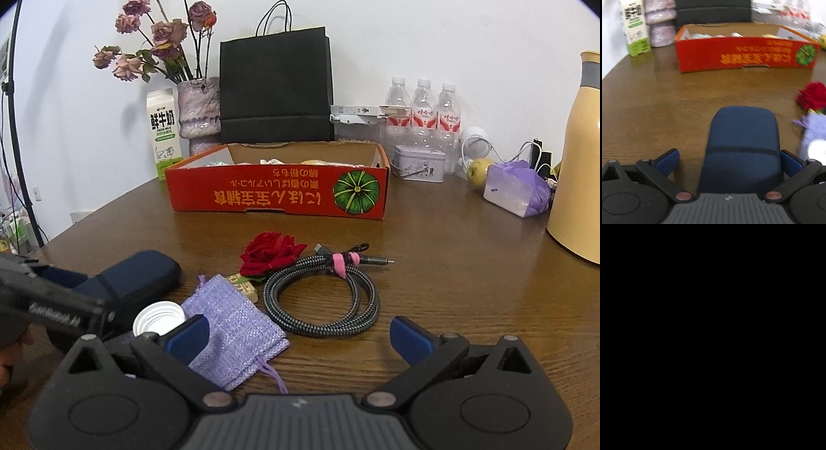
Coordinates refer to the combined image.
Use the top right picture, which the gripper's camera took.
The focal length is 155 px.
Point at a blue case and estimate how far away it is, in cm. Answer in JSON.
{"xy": [742, 141], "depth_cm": 13.9}
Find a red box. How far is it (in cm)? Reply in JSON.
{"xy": [744, 51], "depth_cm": 28.7}
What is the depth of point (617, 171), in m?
0.068
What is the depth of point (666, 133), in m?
0.179
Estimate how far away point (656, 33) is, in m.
0.441
